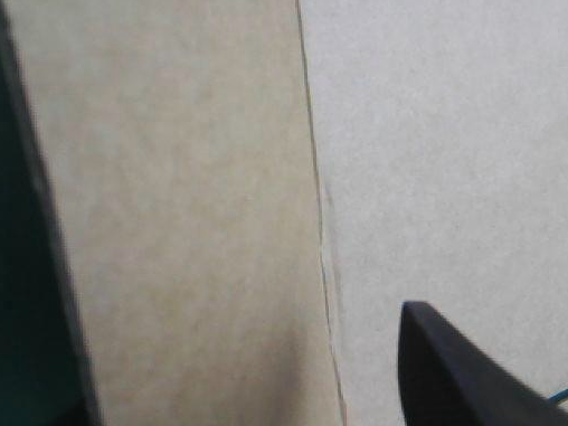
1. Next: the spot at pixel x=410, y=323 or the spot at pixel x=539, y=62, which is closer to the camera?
The spot at pixel x=410, y=323 is closest.
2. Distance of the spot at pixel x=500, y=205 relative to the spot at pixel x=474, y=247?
approx 1.8 cm
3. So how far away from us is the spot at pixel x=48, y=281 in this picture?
13.0 cm from the camera.
